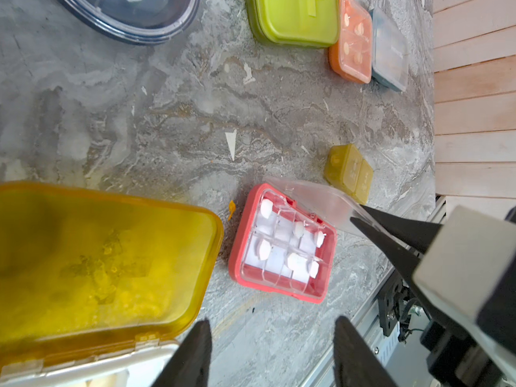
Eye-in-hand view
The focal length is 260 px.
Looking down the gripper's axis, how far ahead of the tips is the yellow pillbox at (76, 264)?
2.9 cm
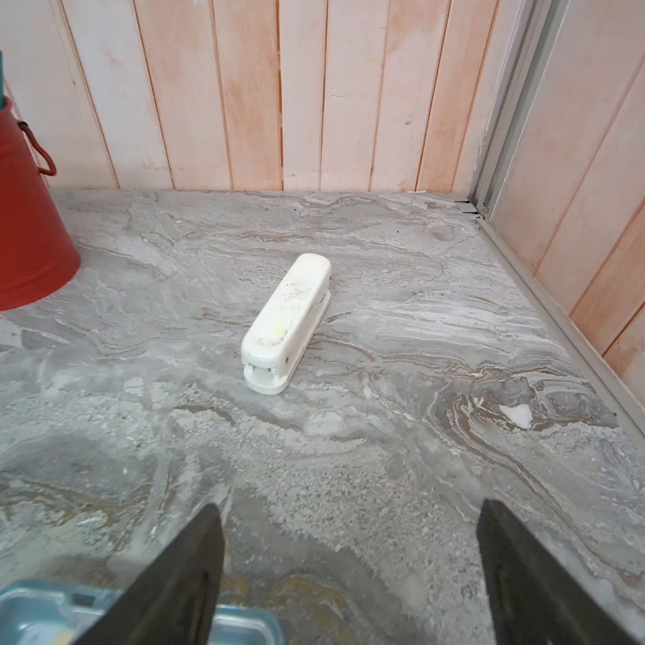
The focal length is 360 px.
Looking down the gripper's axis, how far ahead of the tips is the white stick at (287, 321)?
14.6 cm
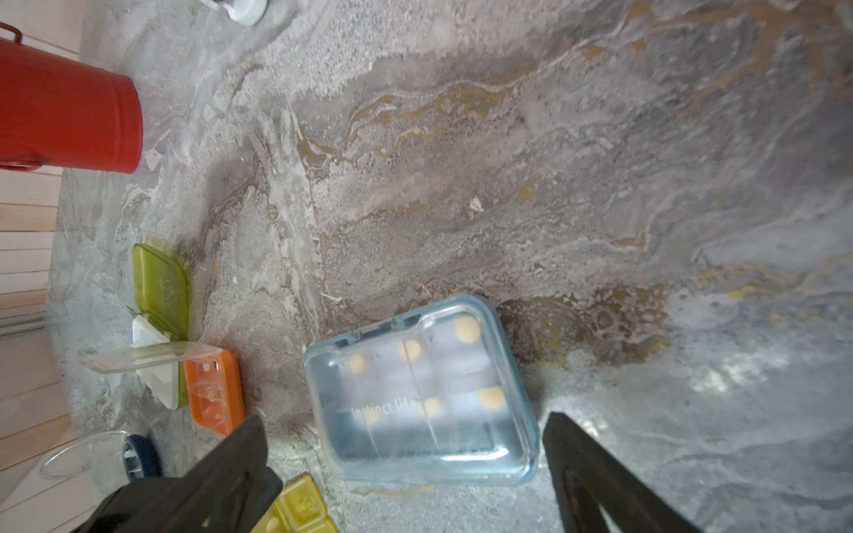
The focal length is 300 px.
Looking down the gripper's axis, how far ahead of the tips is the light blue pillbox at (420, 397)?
4.1 cm
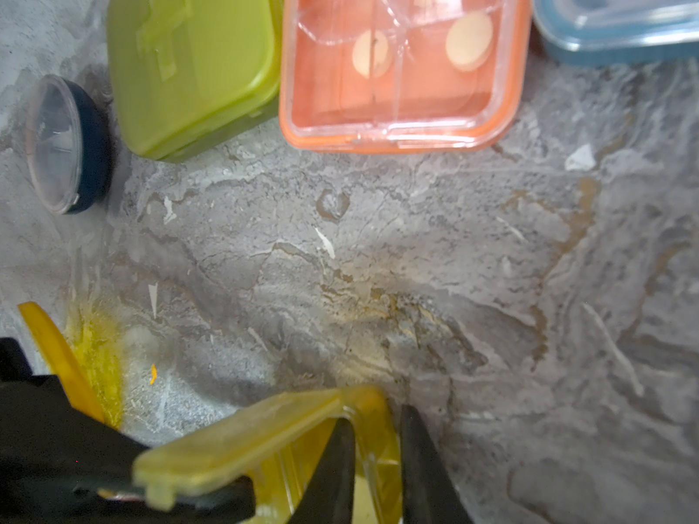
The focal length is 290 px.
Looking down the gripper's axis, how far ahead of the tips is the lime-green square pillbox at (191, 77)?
6.1 cm
